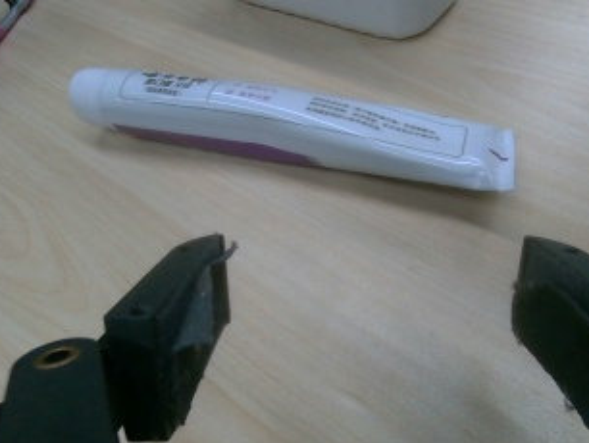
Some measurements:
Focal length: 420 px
<question>Sanity check: how long is the toothpaste tube really? Tell me briefly.</question>
<answer>Roughly 0.198 m at its longest.</answer>
<question>Grasp planning: width of the toothpaste tube? Tell me briefly.</question>
<answer>The toothpaste tube: about 0.029 m.</answer>
<question>Find the distance between the toothpaste tube and the camera. Tell me briefly.</question>
<answer>0.164 m.</answer>
